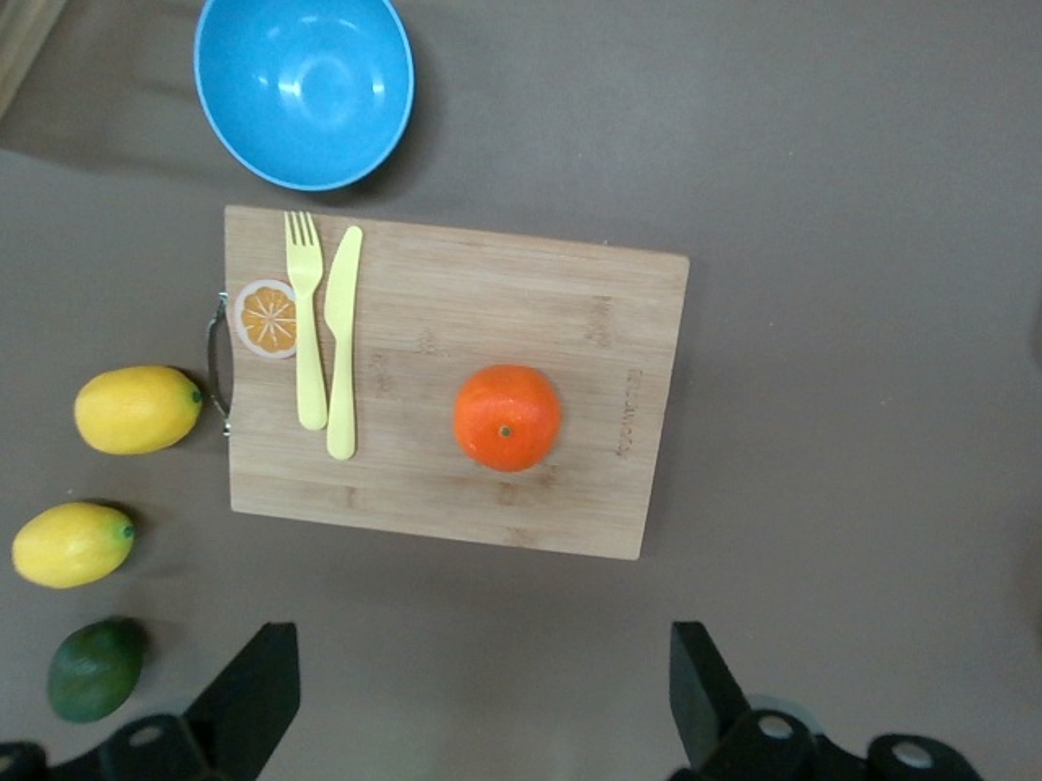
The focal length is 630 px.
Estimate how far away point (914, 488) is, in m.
0.48
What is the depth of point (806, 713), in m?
0.54
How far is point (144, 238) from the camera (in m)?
0.46
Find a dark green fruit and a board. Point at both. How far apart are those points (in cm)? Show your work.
Dark green fruit: pixel (95, 669), depth: about 49.6 cm
Board: pixel (603, 342), depth: about 45.4 cm
Offset across the image: about 47.2 cm
Depth offset = 49.6 - 45.4 = 4.2 cm
Straight-line distance = sqrt(offset across the image^2 + depth offset^2) = sqrt(47.2^2 + 4.2^2) = 47.4 cm
